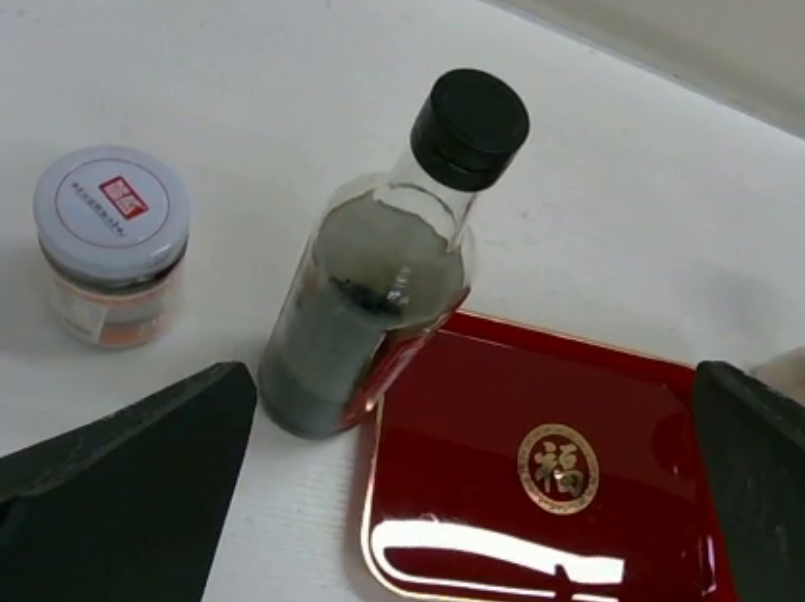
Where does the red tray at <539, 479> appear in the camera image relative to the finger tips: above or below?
below

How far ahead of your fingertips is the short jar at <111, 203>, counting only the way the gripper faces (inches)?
6.0 inches

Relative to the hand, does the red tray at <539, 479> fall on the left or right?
right

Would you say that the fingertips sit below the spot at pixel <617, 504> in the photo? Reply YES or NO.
NO

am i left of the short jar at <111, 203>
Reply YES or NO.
NO

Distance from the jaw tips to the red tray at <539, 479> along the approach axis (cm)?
12.0 centimeters

